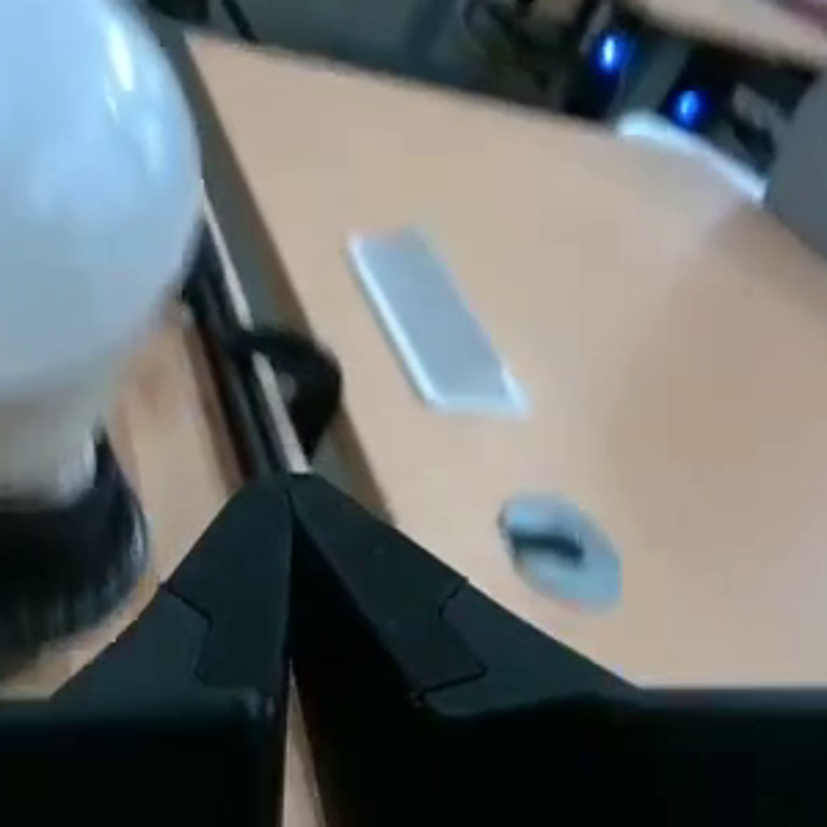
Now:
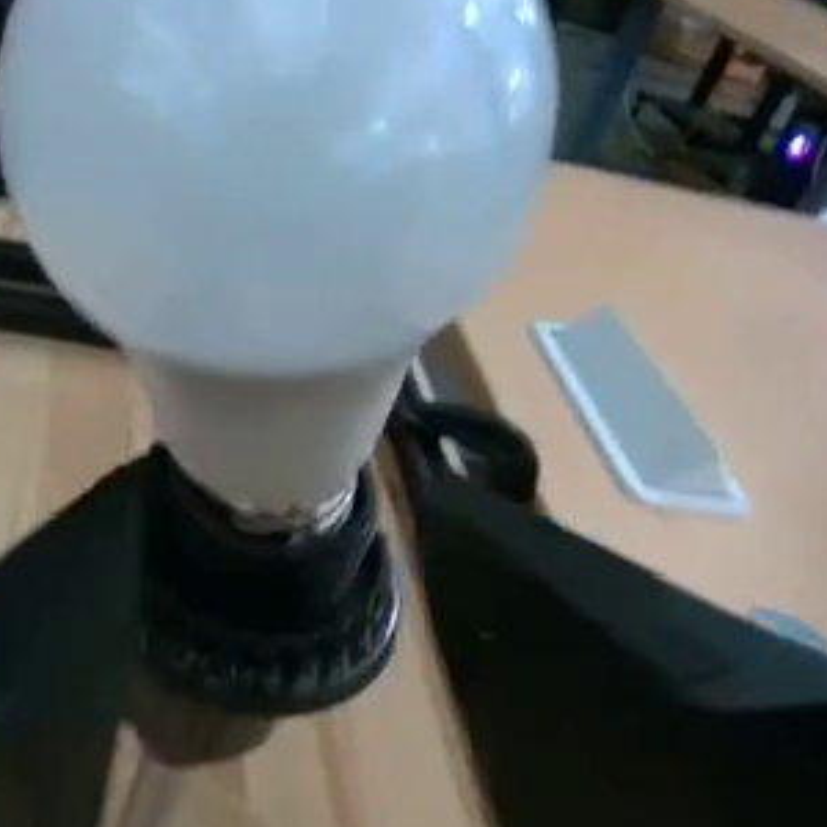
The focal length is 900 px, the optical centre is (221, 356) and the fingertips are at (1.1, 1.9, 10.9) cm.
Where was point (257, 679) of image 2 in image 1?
[12, 627]
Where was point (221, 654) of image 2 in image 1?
out of view
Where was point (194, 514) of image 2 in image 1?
out of view
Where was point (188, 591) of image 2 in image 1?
out of view
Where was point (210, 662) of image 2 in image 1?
out of view
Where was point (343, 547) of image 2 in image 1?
[89, 500]
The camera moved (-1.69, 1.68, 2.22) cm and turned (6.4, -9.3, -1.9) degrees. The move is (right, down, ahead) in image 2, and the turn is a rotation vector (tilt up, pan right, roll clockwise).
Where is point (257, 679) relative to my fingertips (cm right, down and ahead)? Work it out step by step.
Match in image 1: (12, 627)
Lens distortion: small
Corrected for the turn = (12, 627) rotated by (-6.4, 9.3, 1.9) degrees = (146, 728)
Disparity in x = 146 - 257 = -111 px
Pixels from centre = 146 - 221 = -75 px
Depth = (focal length · move right - pixels from centre · move ahead) / disparity = (900 · (-1.69) - (-75) · 2.22) / (-111) = (-1521 - (-166.5)) / (-111) = -1354.5 / (-111) = 12.2 cm
Right of the camera = (x - centre x) · depth / focal length = (257 - 221) · 12.2 / 900 = 0.5 cm
Down from the camera = (y - centre y) · depth / focal length = (679 - 356) · 12.2 / 900 = 4.4 cm
Offset = (right, down, depth) - fingertips = (0.5, 4.4, 12.2) - (1.1, 1.9, 10.9) = (-0.6, 2.5, 1.3) cm
Between the fingers? no
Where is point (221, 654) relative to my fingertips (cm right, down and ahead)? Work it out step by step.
Match in image 1: out of view, so can't triangulate
Depth ≈ 12.2 cm
Right of the camera = (x - centre x) · depth / focal length = (221 - 221) · 12.2 / 900 = 0.0 cm
Down from the camera = (y - centre y) · depth / focal length = (654 - 356) · 12.2 / 900 = 4.0 cm
Offset = (right, down, depth) - fingertips = (0.0, 4.0, 12.2) - (1.1, 1.9, 10.9) = (-1.1, 2.1, 1.3) cm
Between the fingers? no
